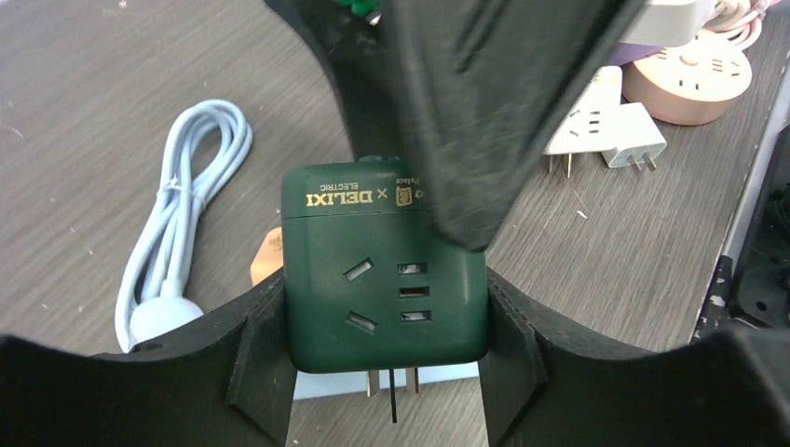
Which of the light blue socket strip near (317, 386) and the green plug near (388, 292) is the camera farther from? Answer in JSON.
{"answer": "light blue socket strip"}

